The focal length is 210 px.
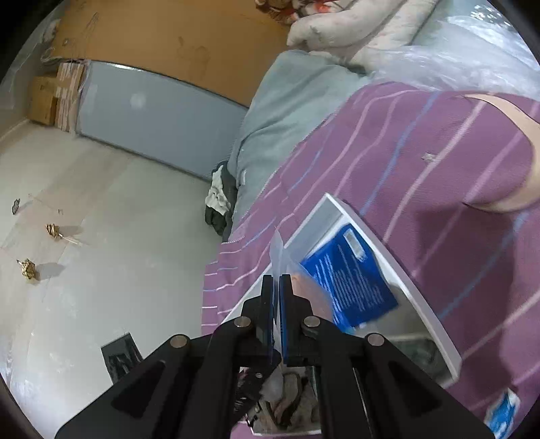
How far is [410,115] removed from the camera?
0.134m

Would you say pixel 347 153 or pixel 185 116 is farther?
pixel 185 116

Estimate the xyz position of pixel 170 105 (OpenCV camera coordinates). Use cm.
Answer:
(-47.6, -55.0, 73.5)

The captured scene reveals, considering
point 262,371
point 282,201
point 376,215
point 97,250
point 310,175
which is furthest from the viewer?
point 97,250

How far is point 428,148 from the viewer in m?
0.117

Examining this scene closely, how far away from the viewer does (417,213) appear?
12.7 cm

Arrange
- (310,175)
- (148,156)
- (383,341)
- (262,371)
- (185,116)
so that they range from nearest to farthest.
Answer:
(383,341)
(262,371)
(310,175)
(185,116)
(148,156)

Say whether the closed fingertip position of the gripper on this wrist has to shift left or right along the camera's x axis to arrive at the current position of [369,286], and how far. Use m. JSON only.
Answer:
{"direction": "right", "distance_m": 0.081}

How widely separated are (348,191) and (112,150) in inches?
45.03

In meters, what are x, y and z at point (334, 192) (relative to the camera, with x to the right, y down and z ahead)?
(0.066, -0.038, 0.224)

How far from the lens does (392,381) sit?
0.044m

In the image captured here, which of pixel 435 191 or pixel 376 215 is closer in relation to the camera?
pixel 435 191

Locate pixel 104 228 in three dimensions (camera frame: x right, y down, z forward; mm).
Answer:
(-588, 8, 532)

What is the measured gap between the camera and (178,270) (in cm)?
62.3

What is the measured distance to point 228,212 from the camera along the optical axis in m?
0.743

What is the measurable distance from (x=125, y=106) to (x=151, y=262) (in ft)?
2.517

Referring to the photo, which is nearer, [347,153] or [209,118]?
[347,153]

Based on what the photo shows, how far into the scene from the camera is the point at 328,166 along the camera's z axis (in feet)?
0.802

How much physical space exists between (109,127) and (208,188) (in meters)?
0.668

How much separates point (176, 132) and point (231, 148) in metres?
0.290

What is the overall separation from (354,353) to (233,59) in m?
0.955

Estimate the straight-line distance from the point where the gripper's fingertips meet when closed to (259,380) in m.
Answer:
0.093

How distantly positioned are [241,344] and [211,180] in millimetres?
1060

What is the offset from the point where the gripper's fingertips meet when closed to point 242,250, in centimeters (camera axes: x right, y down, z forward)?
(-5.8, 0.6, 23.3)

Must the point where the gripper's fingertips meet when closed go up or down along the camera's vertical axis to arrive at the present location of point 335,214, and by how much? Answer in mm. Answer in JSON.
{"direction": "up", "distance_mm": 49}

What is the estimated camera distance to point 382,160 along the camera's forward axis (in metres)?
0.166

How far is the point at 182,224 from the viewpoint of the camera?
0.767 meters
